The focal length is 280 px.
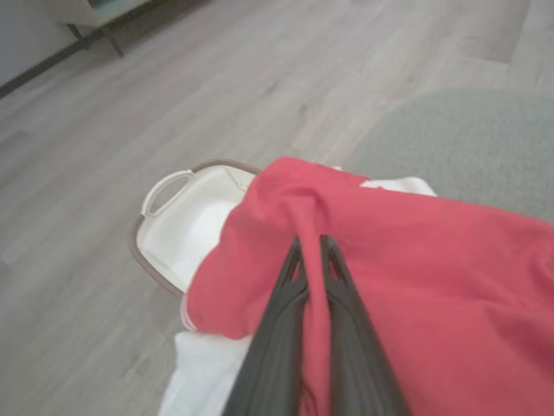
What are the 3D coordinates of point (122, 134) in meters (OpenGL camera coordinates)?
(-0.508, 0.244, -1.002)

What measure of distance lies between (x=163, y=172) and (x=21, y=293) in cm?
43.0

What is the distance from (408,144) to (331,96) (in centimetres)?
75.2

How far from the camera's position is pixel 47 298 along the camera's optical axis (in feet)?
2.170

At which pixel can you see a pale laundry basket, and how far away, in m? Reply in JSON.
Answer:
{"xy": [166, 188], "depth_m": 0.583}

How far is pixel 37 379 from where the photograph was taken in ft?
1.805

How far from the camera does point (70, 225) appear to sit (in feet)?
2.589

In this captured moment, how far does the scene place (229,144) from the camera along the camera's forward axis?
2.795ft

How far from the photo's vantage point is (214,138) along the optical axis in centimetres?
88.3

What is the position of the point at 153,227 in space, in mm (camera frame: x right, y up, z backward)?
(-218, -35, -528)

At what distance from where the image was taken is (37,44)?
1455 mm

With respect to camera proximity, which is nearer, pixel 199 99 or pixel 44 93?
pixel 199 99

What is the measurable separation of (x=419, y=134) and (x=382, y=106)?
2.232ft

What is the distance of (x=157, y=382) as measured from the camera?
0.496 m

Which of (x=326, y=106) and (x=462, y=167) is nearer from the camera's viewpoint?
(x=462, y=167)

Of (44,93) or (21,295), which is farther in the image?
(44,93)

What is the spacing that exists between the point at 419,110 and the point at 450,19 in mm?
1198

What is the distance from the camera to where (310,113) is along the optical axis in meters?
0.862

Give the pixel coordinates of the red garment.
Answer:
[434,277]

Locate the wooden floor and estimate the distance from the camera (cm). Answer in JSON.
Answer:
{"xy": [88, 115], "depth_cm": 113.4}
